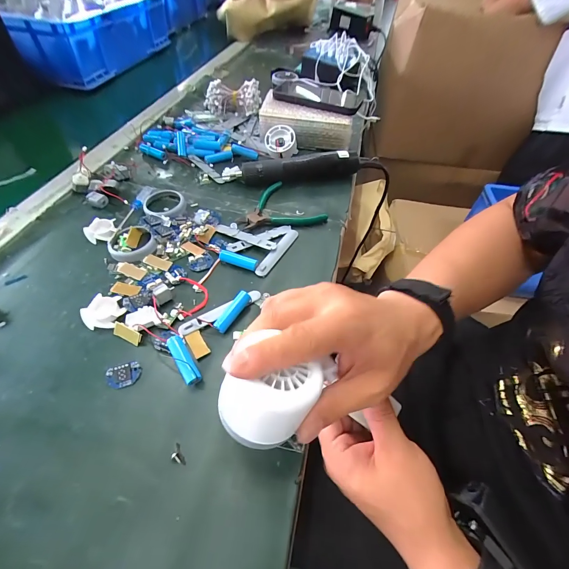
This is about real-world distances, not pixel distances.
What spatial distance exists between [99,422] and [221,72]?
83.7 cm

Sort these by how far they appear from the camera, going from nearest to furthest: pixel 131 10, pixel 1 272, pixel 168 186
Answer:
pixel 1 272
pixel 168 186
pixel 131 10

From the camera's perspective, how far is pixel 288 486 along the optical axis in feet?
0.774

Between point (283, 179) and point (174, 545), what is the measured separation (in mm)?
452

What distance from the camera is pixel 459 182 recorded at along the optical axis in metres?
1.175

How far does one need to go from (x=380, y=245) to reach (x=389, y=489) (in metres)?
0.687

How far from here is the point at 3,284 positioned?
1.114 ft

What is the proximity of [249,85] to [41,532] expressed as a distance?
0.682m

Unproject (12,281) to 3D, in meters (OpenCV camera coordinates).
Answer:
(-0.308, -0.003, 0.342)

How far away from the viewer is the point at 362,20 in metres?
1.087

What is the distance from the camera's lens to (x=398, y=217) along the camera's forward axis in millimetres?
1025

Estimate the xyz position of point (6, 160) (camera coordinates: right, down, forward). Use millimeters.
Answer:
(-529, -236, 573)

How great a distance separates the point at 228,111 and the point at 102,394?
0.560 m

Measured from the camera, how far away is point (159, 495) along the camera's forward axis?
0.227 metres

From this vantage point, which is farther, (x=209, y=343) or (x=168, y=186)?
(x=168, y=186)

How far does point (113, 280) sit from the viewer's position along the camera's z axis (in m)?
0.354

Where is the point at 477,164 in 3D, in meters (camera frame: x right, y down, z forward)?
(0.788, -0.489, 1.230)

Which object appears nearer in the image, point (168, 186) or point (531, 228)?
point (531, 228)

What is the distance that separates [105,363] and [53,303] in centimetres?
10.8

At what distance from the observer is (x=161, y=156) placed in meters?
0.514

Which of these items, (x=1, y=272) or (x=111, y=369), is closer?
(x=111, y=369)

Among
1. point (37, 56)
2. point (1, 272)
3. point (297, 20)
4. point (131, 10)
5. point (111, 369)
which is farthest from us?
point (297, 20)

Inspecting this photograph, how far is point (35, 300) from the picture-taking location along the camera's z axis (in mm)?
333
